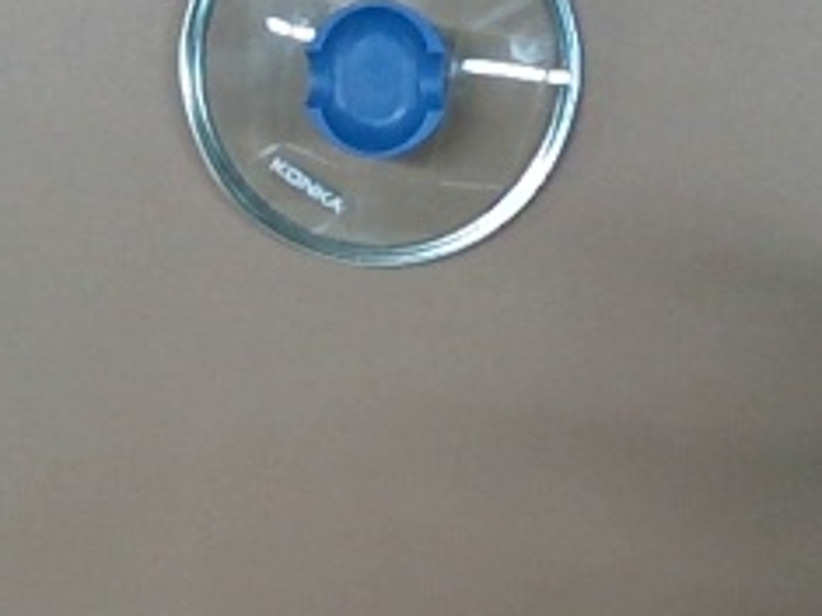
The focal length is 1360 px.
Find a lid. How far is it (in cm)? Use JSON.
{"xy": [376, 50], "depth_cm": 53.0}
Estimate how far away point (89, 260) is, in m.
0.61
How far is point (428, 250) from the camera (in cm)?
60.5
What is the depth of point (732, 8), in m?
0.58
